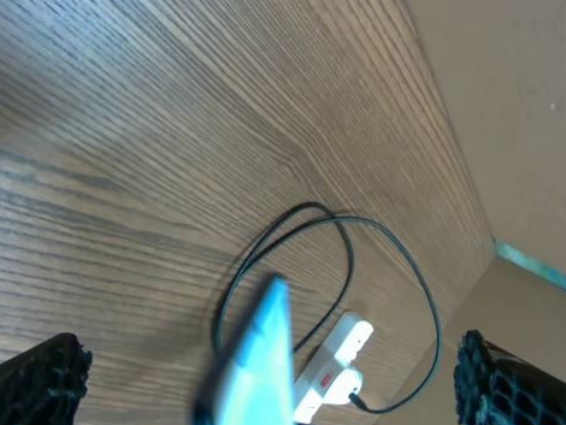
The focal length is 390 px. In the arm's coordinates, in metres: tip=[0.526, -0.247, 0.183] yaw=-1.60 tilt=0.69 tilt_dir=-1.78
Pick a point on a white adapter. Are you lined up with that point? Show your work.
White adapter: pixel (328, 381)
Going straight down, the gripper lands at: (64, 136)
Offset right in the image ≈ 0.195 m
Offset up in the image ≈ -0.340 m
Image right, in the arm's axes = (cos(yaw), sin(yaw)) = (cos(-1.60), sin(-1.60)) = (-0.029, -1.000)
Image up, in the arm's axes = (-sin(yaw), cos(yaw)) = (1.000, -0.029)
Move = offset right · image right + offset up · image up = 0.195 · (-0.029, -1.000) + (-0.340) · (1.000, -0.029) = (-0.346, -0.185) m
New position = tip + move = (0.526, -0.247) + (-0.346, -0.185) = (0.180, -0.432) m
Length of the move = √((-0.346)² + (-0.185)²) = 0.392 m
Lined up (within 0.02 m)? 0.392 ≥ 0.02, so no
